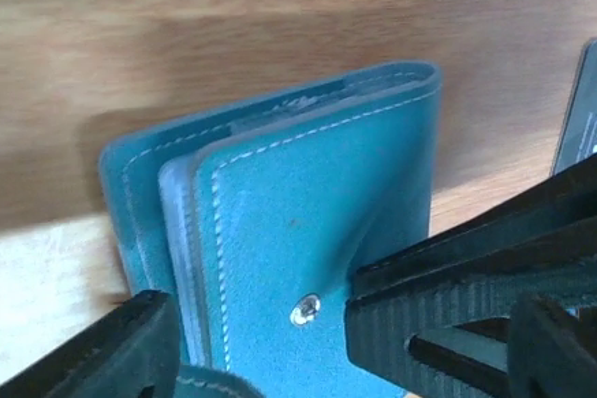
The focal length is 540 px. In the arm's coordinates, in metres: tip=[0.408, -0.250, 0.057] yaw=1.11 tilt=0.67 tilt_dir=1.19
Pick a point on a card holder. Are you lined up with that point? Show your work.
Card holder: pixel (250, 204)
Spot straight below the gripper: (272, 256)
Offset right in the image ~ -0.005 m
Offset up in the image ~ 0.014 m
Image right, in the arm's axes = (cos(yaw), sin(yaw)) = (cos(1.11), sin(1.11)) = (0.445, 0.896)
Image up, in the arm's axes = (-sin(yaw), cos(yaw)) = (-0.896, 0.445)
Move = offset right * image right + offset up * image up = -0.005 * (0.445, 0.896) + 0.014 * (-0.896, 0.445) = (-0.015, 0.002) m
Goal = tip + move = (0.408, -0.250) + (-0.015, 0.002) = (0.393, -0.248) m
Length of the move = sqrt((-0.015)**2 + 0.002**2) = 0.015 m
Lined up (within 0.02 m)? 0.015 < 0.02, so yes
